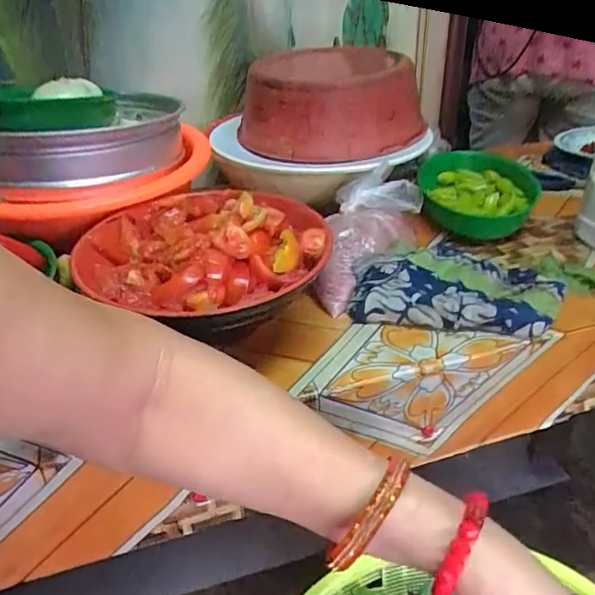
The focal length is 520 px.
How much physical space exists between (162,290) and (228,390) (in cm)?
11.0

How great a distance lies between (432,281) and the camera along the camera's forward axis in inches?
18.07

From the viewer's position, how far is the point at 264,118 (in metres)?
0.581

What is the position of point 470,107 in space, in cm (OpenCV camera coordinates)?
(45.0, -49.4, 134.9)

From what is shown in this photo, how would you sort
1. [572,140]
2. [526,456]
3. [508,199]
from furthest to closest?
[526,456] > [572,140] > [508,199]

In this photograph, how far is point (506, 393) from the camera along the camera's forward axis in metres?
0.430

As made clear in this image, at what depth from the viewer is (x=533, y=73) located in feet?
3.816

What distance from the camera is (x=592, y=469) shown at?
3.879 ft

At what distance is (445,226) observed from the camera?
558 mm

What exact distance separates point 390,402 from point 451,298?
103mm

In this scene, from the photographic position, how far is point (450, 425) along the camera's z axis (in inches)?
16.80

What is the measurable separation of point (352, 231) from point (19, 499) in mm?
322

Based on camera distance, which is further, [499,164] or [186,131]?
[499,164]

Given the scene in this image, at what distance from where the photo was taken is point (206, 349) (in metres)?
0.313

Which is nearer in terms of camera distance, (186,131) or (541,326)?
(541,326)

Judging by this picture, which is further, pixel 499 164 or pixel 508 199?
pixel 499 164

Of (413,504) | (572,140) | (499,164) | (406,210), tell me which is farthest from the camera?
(572,140)

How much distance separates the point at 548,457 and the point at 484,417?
844 mm

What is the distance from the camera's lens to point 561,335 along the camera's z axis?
1.379 ft

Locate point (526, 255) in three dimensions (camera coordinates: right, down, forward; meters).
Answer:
(0.228, -0.042, 0.518)

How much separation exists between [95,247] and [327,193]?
0.244m

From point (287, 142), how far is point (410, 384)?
0.277 metres

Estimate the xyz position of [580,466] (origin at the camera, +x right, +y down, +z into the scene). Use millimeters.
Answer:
(637, 380, 1168)
